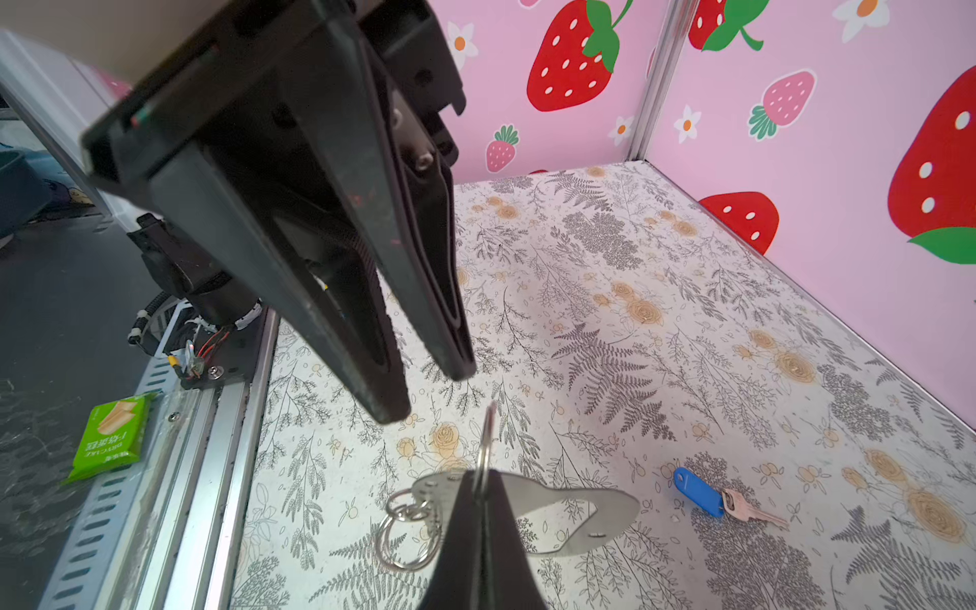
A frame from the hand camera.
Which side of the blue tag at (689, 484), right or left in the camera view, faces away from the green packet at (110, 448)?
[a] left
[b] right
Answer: b
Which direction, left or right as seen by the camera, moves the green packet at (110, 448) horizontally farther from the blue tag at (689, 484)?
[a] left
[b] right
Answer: a
